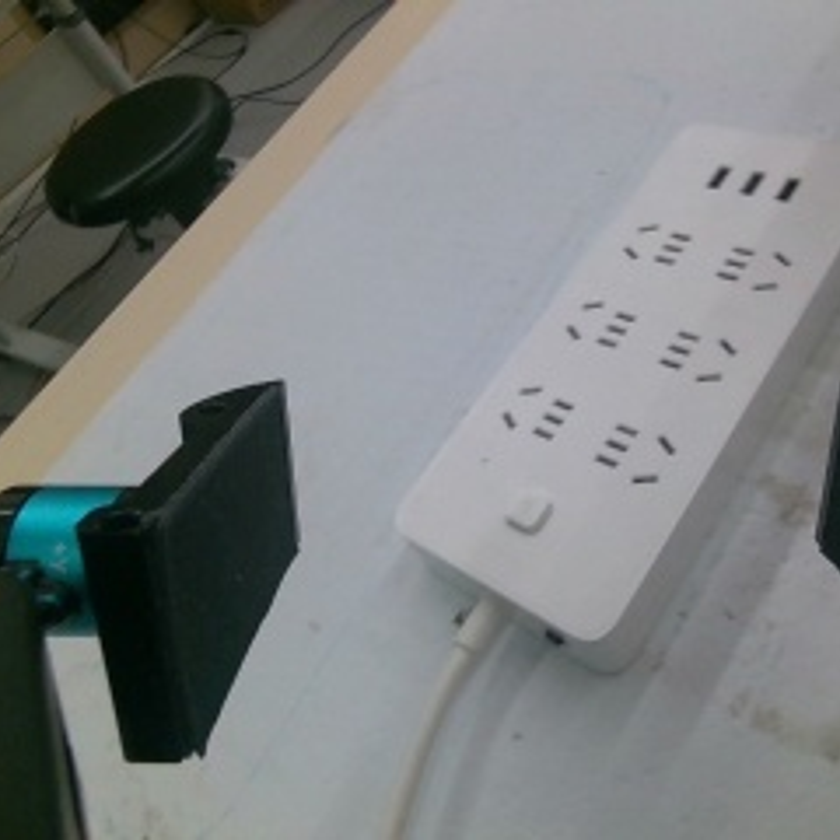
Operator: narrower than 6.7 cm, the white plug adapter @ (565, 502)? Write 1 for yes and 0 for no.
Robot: 0
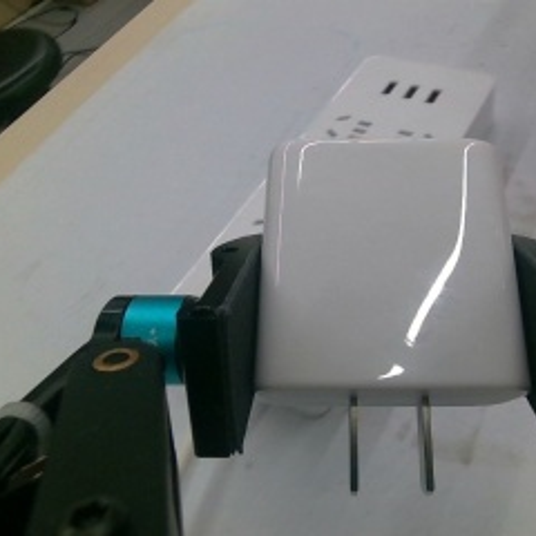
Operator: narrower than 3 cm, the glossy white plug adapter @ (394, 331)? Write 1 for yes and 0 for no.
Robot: 0
